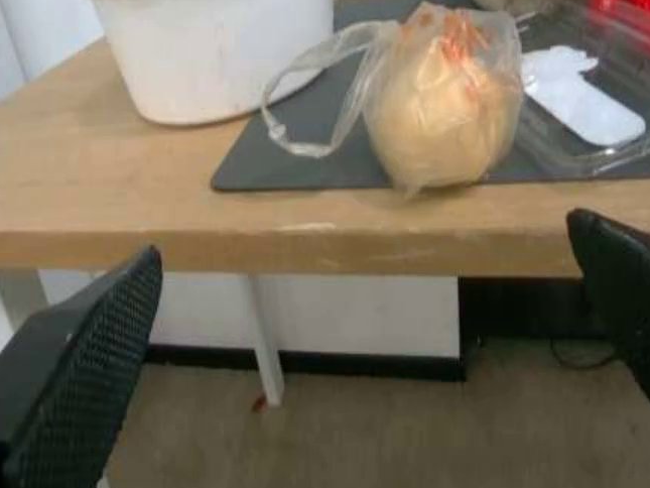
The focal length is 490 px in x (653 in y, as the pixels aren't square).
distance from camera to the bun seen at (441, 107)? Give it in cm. approx. 24.0 centimeters
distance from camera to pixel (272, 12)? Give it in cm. approx. 35.8 centimeters
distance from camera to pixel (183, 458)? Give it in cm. approx. 106.5 centimeters
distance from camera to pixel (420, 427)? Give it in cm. approx. 102.9 centimeters
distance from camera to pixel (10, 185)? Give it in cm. approx. 38.2 centimeters
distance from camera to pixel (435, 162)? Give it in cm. approx. 24.8 centimeters
